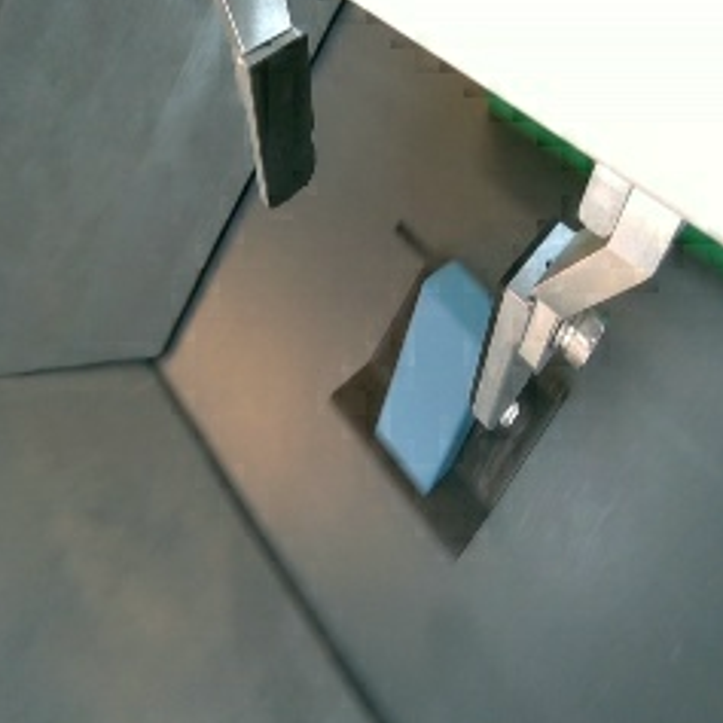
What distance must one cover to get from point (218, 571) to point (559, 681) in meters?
0.255

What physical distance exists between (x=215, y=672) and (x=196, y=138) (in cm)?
31.9

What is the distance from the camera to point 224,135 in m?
0.403

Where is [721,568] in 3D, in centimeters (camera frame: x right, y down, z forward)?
(20.8, 9.0, 27.3)

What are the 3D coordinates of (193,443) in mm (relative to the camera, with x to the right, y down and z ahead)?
(-152, 56, 429)

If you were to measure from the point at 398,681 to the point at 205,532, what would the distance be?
17.7 cm

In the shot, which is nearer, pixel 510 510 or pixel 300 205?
pixel 510 510

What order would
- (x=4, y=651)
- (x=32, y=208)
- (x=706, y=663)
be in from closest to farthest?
(x=706, y=663) → (x=4, y=651) → (x=32, y=208)

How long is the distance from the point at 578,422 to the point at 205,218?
0.326 metres

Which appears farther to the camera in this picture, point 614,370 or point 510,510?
point 510,510

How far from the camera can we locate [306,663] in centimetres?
35.5

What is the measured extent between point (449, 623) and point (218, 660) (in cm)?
17.1

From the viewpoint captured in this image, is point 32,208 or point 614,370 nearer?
point 614,370

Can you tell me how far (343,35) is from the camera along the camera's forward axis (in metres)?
0.395

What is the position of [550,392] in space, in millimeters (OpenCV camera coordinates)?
(124, 15, 312)

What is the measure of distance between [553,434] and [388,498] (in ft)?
0.400

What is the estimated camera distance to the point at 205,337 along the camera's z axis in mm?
438

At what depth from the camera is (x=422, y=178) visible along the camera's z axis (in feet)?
1.184

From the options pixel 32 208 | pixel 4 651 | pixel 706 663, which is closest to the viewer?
pixel 706 663

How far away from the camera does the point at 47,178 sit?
392 millimetres

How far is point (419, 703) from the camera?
13.40 inches

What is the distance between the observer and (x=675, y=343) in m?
0.289

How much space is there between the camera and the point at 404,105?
370 mm
